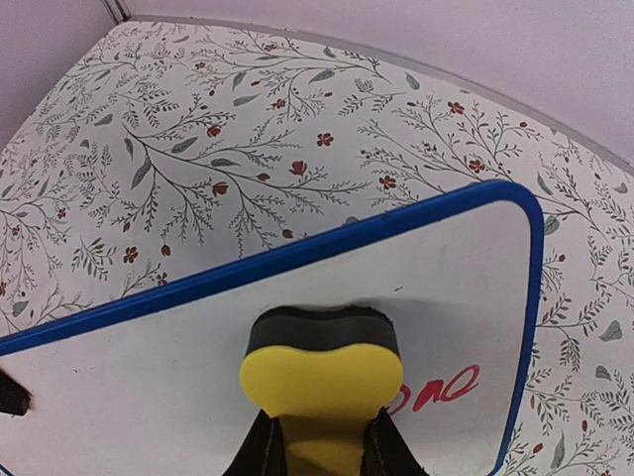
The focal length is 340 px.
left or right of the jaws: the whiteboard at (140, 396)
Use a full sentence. In the photo, the whiteboard at (140, 396) is found to the left of the gripper.
